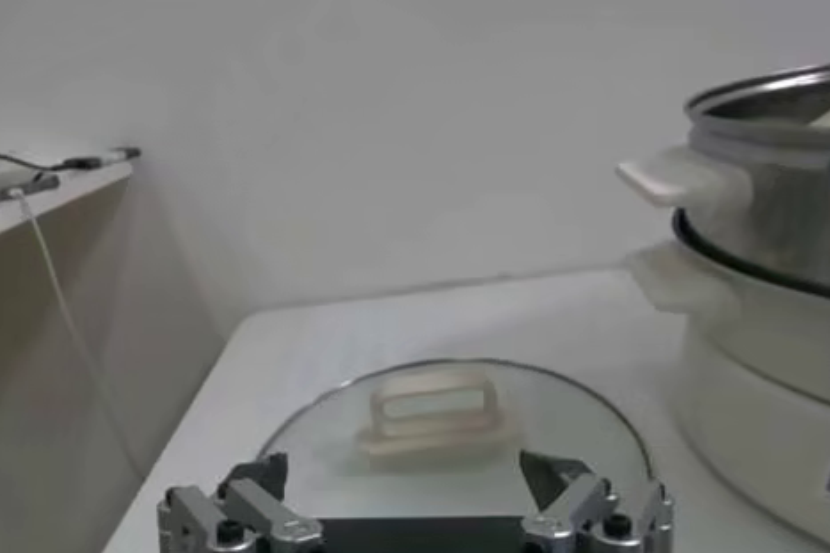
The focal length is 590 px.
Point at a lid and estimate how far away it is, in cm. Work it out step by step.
Location: (402, 445)
Edges: (269, 441), (636, 435)
Size in the image = sqrt((636 - 269)^2 + (441 - 435)^2) = 367 px
Physical size: about 28.3 cm
Depth = focal length * physical size / size in the image = 590 * 28.3 / 367 = 45.5 cm
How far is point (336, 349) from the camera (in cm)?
61.8
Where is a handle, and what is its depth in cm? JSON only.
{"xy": [676, 178], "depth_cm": 30.1}
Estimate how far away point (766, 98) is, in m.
0.403
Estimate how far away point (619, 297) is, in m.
0.629
